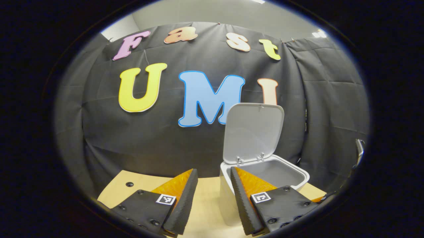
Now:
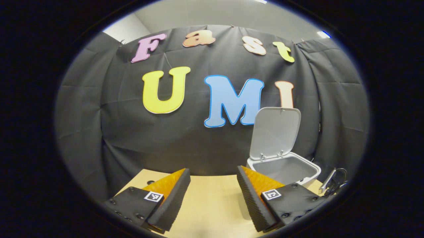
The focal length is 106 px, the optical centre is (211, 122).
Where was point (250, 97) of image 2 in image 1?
[229, 94]
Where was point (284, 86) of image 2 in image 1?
[267, 83]
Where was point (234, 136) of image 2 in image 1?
[211, 136]
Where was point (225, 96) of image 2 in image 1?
[201, 93]
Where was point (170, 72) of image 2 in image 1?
[146, 69]
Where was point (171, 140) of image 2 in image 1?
[145, 141]
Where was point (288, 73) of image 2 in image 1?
[272, 71]
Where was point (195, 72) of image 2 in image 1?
[172, 68]
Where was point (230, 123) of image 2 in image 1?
[207, 122]
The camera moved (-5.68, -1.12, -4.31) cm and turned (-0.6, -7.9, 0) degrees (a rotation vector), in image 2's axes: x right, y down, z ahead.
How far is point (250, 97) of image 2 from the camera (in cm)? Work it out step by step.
Same point in image 1: (229, 94)
Lens distortion: too large to triangulate
Depth by eye ≈ 57.6 cm
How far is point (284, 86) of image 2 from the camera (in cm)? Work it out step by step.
Same point in image 1: (267, 83)
Lens distortion: too large to triangulate
Depth by eye ≈ 56.1 cm
